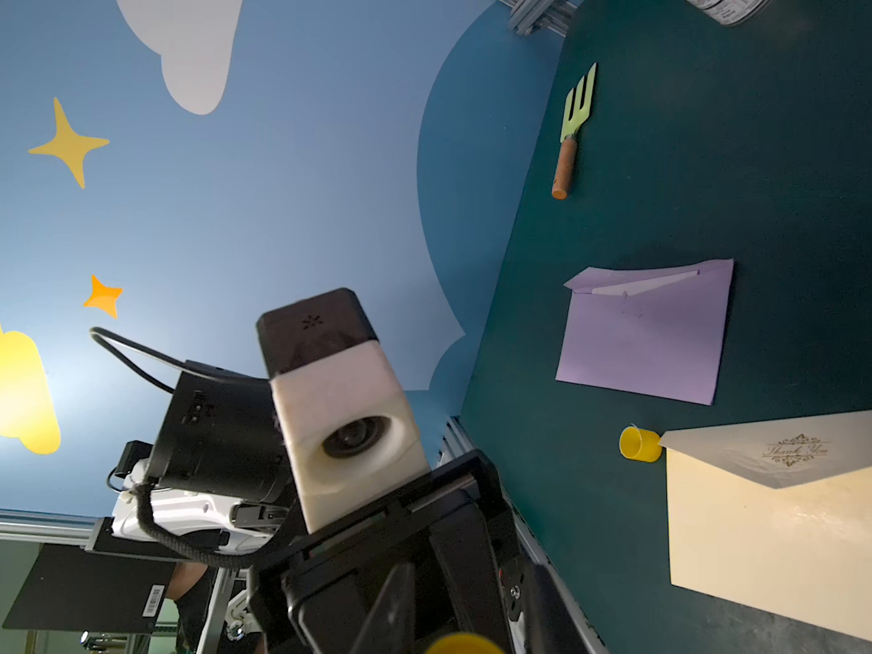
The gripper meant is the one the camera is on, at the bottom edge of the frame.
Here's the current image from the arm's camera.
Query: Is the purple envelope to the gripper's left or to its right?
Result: I'm going with right.
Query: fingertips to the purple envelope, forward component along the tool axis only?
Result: 0.317 m from the fingertips.
